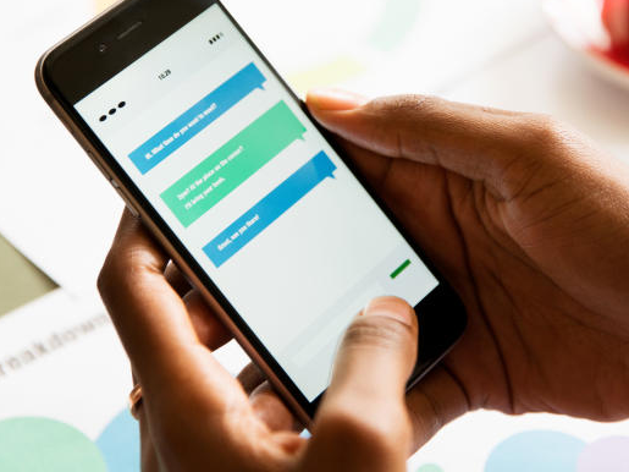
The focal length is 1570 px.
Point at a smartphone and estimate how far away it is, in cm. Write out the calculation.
Location: (241, 181)
Edge pixels: (98, 16), (413, 383)
Apparent size = sqrt((413 - 98)^2 + (383 - 16)^2) = 484 px
Real size ≈ 14.3 cm
Distance = focal length * real size / apparent size = 1570 * 14.3 / 484 = 46.4 cm
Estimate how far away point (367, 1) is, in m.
0.577
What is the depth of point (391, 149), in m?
0.484
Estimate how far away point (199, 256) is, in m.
0.456
